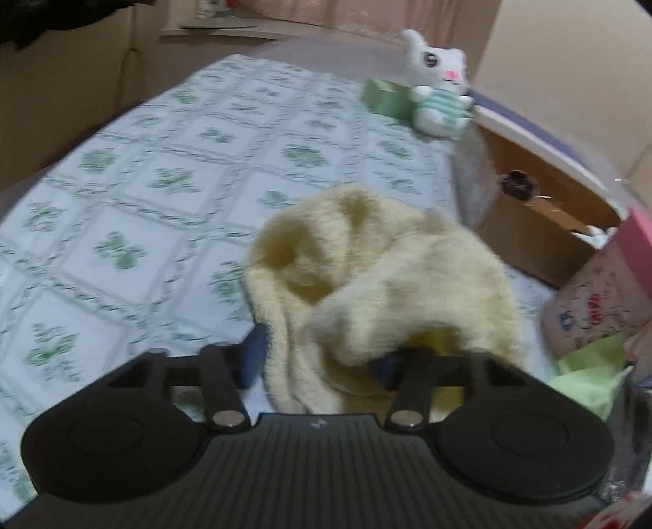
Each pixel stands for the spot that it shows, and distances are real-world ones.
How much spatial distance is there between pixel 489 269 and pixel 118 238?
0.23 m

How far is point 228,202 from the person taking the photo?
0.765 ft

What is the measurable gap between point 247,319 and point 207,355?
0.284 ft

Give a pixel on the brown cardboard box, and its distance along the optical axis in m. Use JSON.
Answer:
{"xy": [530, 240], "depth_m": 0.230}

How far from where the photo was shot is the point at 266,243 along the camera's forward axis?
0.16 m

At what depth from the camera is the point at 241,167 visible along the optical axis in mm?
267

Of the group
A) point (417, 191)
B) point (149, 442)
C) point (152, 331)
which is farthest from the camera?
point (417, 191)

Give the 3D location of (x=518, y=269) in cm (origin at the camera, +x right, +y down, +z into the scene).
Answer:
(20.0, 1.1, 25.8)

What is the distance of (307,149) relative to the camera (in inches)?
12.35

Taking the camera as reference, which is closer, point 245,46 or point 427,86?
point 427,86

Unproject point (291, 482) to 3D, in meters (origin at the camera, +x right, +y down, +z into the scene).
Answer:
(-0.005, 0.039, 0.042)

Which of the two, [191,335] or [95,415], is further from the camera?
[191,335]

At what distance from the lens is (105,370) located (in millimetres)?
129

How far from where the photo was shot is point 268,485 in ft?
0.13

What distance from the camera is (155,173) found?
0.780 feet

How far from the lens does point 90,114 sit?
0.94 metres

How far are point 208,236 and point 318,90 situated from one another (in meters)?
0.38

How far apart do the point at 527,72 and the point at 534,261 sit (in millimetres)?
1296

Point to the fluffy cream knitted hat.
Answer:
(379, 276)
